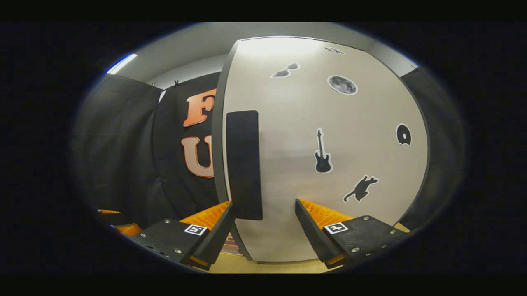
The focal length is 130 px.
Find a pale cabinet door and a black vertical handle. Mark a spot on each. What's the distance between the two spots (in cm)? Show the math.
Pale cabinet door: at (329, 164), depth ~ 14.1 cm
Black vertical handle: at (244, 164), depth ~ 12.7 cm
Gap in the image plane ~ 9.6 cm
Depth gap = 14.1 - 12.7 = 1.4 cm
Straight-line distance = sqrt(gap in the image plane**2 + depth gap**2) = sqrt(9.6**2 + 1.4**2) = 9.7 cm
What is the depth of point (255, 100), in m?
0.156
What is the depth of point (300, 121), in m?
0.147
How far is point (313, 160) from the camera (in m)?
0.143
